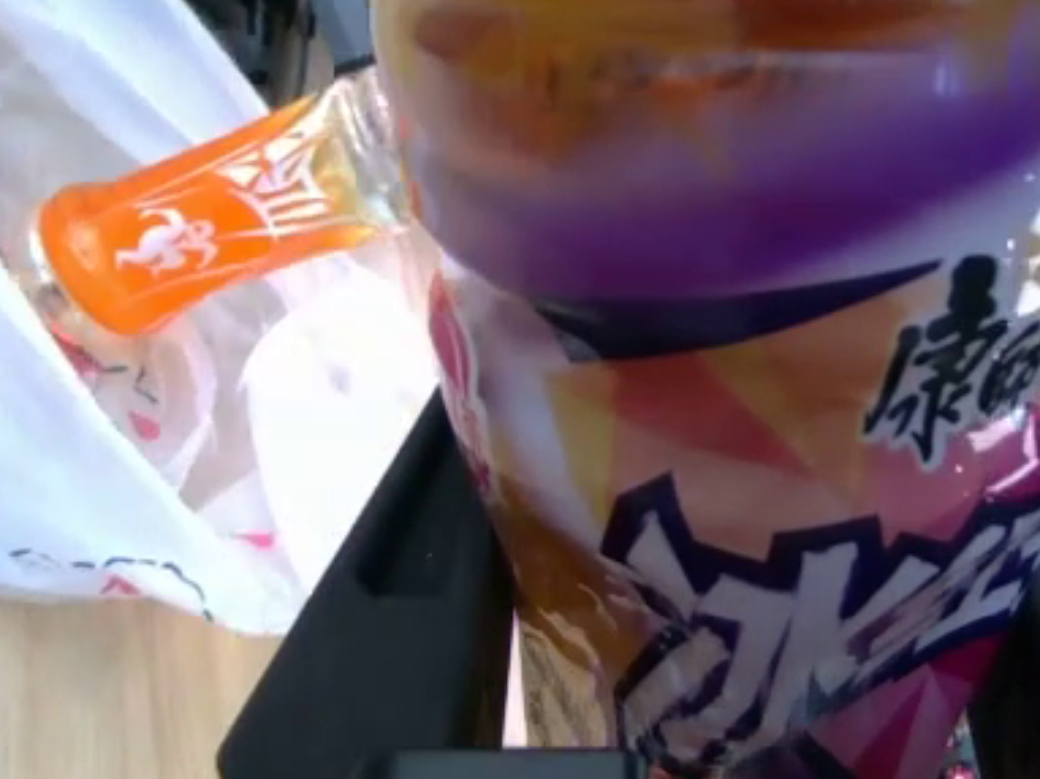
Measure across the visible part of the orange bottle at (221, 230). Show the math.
True span ≈ 5.7 cm
Edge pixels: (189, 150), (241, 279)
Span in pixels = √((241 - 189)² + (279 - 150)²) = 139 px
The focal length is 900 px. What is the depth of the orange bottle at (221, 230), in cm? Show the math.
Distance from the camera = focal length · true span / span in pixels = 900 · 5.7 / 139 = 36.9 cm
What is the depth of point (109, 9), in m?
0.390
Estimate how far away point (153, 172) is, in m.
0.372
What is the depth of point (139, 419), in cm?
40.6
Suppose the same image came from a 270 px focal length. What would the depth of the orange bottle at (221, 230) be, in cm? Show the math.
Distance from the camera = focal length · true span / span in pixels = 270 · 5.7 / 139 = 11.1 cm
